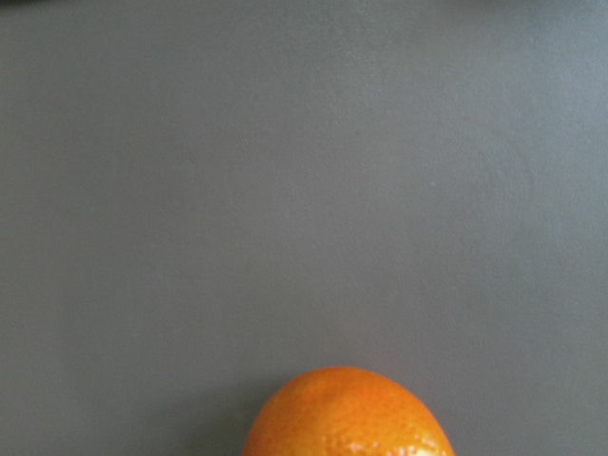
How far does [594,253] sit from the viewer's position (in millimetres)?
175

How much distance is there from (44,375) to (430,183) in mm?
168

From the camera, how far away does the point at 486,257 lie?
17.4 cm

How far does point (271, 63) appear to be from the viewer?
0.585 feet

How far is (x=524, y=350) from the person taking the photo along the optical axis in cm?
17.1

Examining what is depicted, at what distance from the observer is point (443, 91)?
0.586 ft

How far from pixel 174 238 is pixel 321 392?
0.270 feet

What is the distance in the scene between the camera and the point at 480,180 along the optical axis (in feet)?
0.58

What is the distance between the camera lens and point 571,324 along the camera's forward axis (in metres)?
0.17

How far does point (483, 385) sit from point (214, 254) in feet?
0.38

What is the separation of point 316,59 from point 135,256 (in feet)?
0.35

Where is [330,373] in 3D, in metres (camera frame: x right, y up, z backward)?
(0.008, -0.050, -0.149)

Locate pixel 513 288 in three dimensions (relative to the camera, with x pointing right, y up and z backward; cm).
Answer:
(8.2, -2.4, -17.3)

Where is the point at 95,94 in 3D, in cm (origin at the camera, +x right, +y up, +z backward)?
(-8.4, 5.3, -17.6)

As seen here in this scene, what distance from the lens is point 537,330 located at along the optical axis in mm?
172

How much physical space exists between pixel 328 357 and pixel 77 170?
0.404 feet

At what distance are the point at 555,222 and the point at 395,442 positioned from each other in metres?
0.11

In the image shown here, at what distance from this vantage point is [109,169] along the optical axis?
174mm
